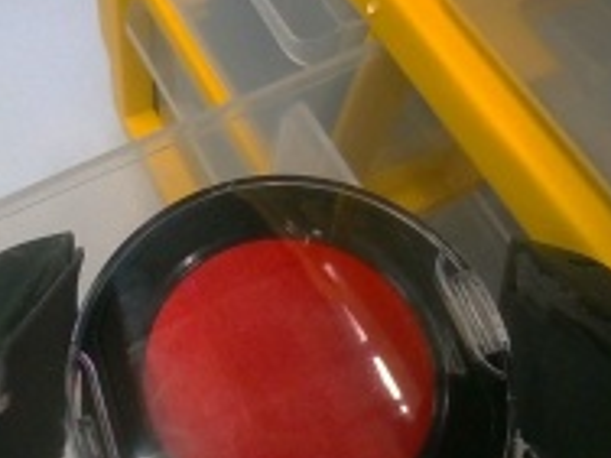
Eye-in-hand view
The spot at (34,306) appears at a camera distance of 7.5 cm.
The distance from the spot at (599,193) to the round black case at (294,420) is 6.8 cm.
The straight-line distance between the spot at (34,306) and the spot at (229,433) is 2.6 cm.
